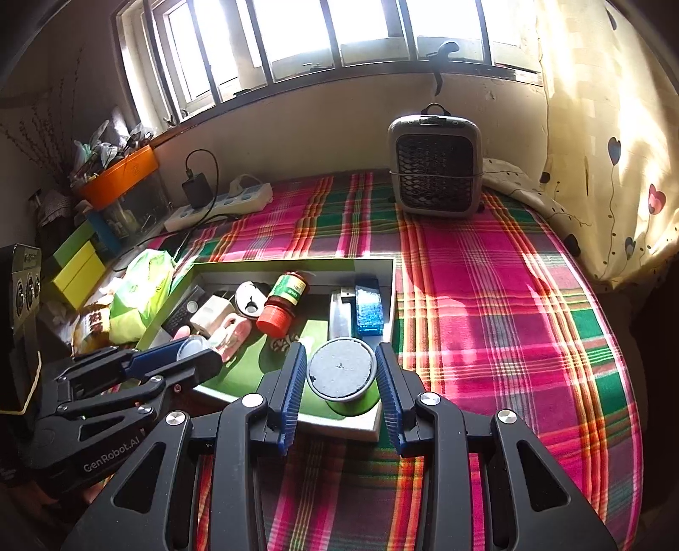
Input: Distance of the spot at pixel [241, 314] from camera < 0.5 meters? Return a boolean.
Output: True
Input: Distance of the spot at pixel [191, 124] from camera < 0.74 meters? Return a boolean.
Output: True
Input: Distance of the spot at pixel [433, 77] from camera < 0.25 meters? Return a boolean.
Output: False
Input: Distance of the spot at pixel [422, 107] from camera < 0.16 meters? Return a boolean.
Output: False
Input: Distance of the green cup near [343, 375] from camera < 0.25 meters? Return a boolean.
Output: True
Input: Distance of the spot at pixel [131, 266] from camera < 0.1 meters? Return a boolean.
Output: False
